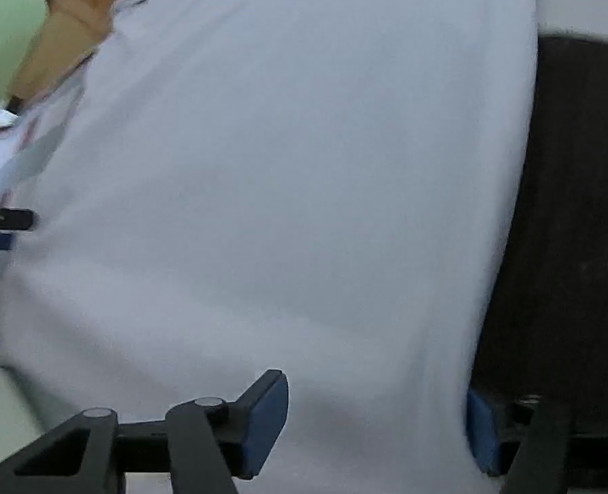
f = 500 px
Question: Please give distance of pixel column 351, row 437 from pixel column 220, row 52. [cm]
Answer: 26.1 centimetres

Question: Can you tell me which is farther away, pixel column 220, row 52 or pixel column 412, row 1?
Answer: pixel column 220, row 52

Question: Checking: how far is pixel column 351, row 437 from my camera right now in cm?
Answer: 15.8 centimetres

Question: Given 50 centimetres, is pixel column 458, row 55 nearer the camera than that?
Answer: yes

